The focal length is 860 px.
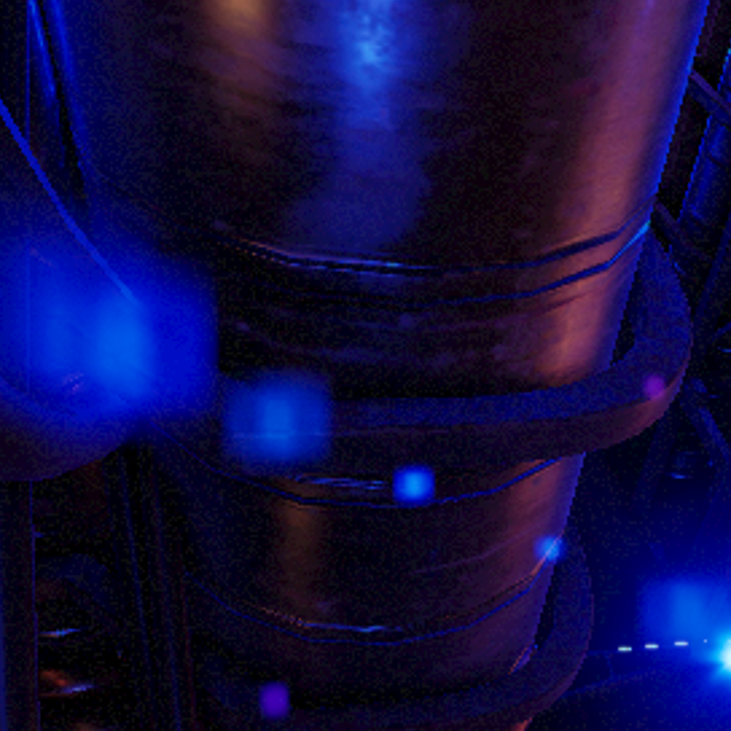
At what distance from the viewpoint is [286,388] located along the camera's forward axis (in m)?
2.39

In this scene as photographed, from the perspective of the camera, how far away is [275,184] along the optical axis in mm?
2059

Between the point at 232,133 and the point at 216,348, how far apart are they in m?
0.60

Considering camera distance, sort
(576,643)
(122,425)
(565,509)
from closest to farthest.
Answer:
(122,425), (565,509), (576,643)

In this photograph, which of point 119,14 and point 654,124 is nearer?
point 119,14

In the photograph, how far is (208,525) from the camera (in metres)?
2.94

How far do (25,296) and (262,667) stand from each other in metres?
1.61

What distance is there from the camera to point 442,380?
2.35 meters

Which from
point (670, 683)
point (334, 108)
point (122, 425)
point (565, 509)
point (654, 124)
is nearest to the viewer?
point (334, 108)

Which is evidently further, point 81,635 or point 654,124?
point 81,635

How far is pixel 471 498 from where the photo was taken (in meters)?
2.66

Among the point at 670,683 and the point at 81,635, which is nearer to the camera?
the point at 81,635

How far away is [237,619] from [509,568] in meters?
1.02

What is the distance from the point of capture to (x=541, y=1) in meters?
1.84

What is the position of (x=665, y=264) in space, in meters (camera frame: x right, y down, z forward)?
(1.05, -0.33, 2.98)

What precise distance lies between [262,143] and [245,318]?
47 centimetres

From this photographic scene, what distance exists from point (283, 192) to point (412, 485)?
0.94 m

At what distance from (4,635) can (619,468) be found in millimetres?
10786

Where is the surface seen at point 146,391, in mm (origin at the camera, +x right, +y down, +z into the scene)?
(-556, 92, 2387)

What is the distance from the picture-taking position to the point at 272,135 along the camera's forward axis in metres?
2.00

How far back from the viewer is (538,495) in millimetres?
2869

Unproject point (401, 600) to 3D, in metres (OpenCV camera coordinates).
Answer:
(0.13, 0.82, 2.88)

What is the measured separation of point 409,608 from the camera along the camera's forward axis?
9.59 ft
